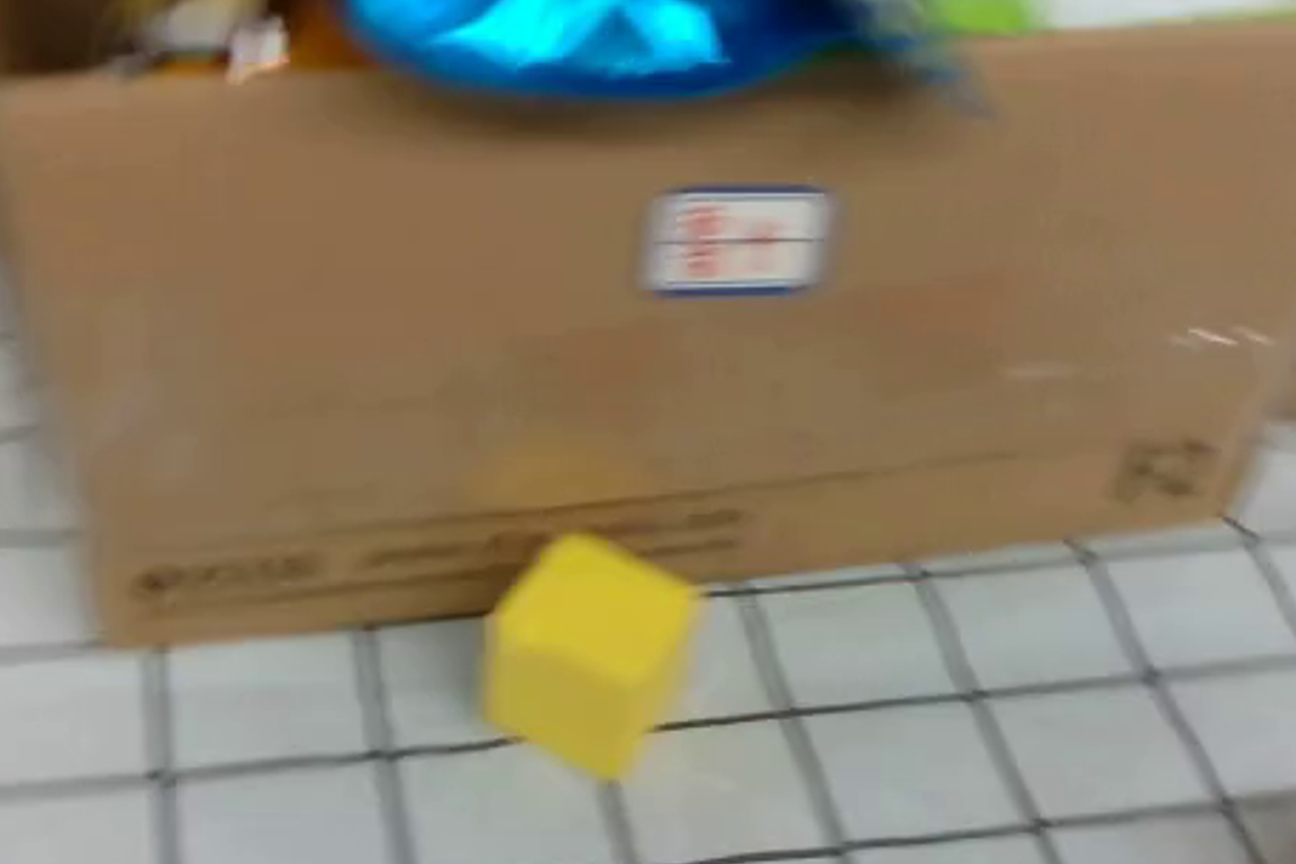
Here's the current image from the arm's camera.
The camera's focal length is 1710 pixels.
> Can you tell whether the yellow cube near x=586, y=635 is broader than 1 in? Yes or no?
yes
